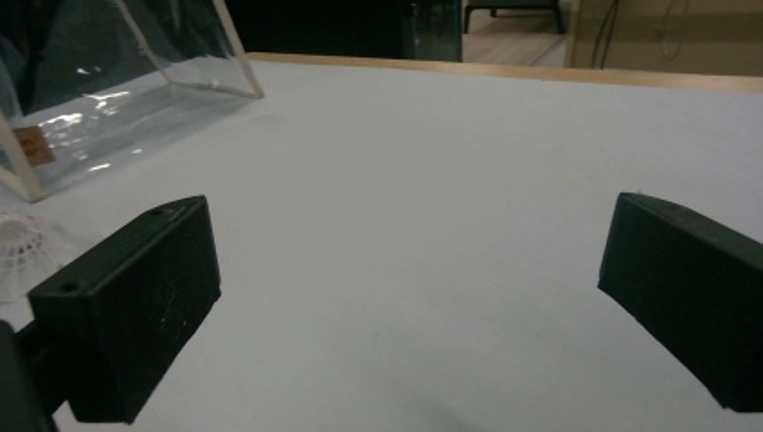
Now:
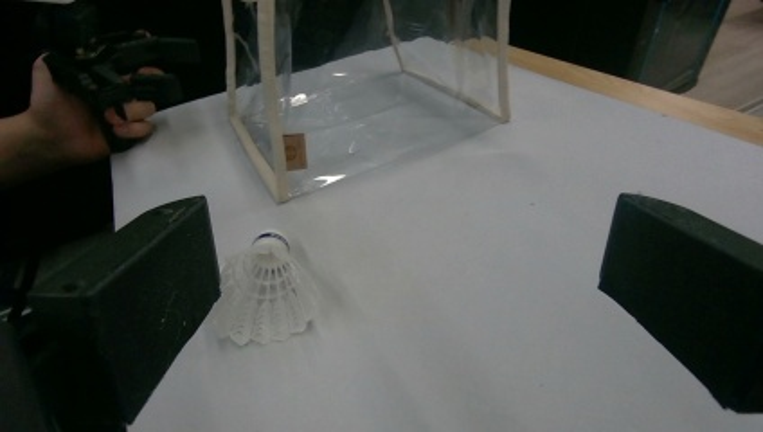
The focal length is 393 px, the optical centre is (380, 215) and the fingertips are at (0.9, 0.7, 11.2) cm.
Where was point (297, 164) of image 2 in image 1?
[43, 158]
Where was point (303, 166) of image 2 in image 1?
[50, 159]
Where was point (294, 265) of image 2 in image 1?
[47, 238]
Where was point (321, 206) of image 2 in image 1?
[82, 193]
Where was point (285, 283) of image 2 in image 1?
[36, 252]
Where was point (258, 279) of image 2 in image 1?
[3, 257]
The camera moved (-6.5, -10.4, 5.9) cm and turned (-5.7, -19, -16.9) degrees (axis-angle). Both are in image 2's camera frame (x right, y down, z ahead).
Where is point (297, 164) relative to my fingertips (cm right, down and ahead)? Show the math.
Match in image 1: (43, 158)
Lens distortion: small
With the camera's turn undone = (43, 158) rotated by (5.7, 19, 16.9) degrees = (247, 67)
Parallax in y = 67 − 164 = -97 px
Pixels from centre = 67 − 215 = -148 px
Depth = (focal length × move down − pixels from centre × move ahead) / parallax = (393 × (-10.4) − (-148) × 5.9) / (-97) = (-4087.2 − (-873.2)) / (-97) = -3214 / (-97) = 33.1 cm
Right of the camera = (x − centre x) × depth / focal length = (297 − 380) × 33.1 / 393 = -7.0 cm
Down from the camera = (y − centre y) × depth / focal length = (164 − 215) × 33.1 / 393 = -4.3 cm
Offset = (right, down, depth) − fingertips = (-7.0, -4.3, 33.1) − (0.9, 0.7, 11.2) = (-7.9, -5.0, 21.9) cm
Would closing now pinch that exact spot? no
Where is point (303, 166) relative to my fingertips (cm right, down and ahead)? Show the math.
Match in image 1: (50, 159)
Lens distortion: small
With the camera's turn undone = (50, 159) rotated by (5.7, 19, 16.9) degrees = (251, 69)
Parallax in y = 69 − 166 = -97 px
Pixels from centre = 69 − 215 = -146 px
Depth = (focal length × move down − pixels from centre × move ahead) / parallax = (393 × (-10.4) − (-146) × 5.9) / (-97) = (-4087.2 − (-861.4)) / (-97) = -3225.8 / (-97) = 33.3 cm
Right of the camera = (x − centre x) × depth / focal length = (303 − 380) × 33.3 / 393 = -6.5 cm
Down from the camera = (y − centre y) × depth / focal length = (166 − 215) × 33.3 / 393 = -4.2 cm
Offset = (right, down, depth) − fingertips = (-6.5, -4.2, 33.3) − (0.9, 0.7, 11.2) = (-7.4, -4.9, 22.1) cm
Would closing now pinch that exact spot? no
